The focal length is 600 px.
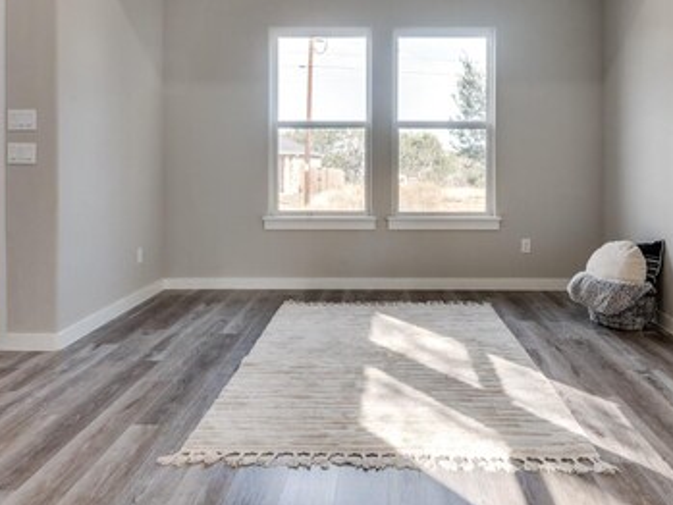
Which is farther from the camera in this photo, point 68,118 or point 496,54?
point 496,54

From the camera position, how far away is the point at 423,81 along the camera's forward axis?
5.00 meters

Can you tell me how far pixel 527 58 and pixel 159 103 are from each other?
314 centimetres

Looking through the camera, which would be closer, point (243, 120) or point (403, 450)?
point (403, 450)

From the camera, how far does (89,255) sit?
4.01 m

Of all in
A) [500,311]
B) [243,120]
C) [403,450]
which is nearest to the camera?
[403,450]

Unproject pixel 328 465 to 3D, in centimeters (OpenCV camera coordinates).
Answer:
(-2, 74, 219)

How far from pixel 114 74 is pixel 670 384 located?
395 cm

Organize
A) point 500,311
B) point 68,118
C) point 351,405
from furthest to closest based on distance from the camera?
point 500,311 → point 68,118 → point 351,405

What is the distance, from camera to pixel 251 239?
5.23 meters

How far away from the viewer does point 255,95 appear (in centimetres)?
508

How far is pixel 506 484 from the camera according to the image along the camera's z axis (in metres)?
2.03

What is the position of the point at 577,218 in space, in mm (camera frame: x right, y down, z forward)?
(2063, -293, 4928)

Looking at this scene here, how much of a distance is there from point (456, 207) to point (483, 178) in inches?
13.5

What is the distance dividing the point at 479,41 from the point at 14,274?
3855mm

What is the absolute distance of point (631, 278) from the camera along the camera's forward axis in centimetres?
371

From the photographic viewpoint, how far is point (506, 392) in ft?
9.11

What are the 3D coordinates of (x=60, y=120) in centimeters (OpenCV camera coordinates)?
(-159, -78, 356)

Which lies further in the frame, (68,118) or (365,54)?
(365,54)

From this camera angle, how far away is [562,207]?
494 cm

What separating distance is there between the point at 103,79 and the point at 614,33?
386 cm

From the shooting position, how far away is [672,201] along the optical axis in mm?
3661

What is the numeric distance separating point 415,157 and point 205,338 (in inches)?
93.3
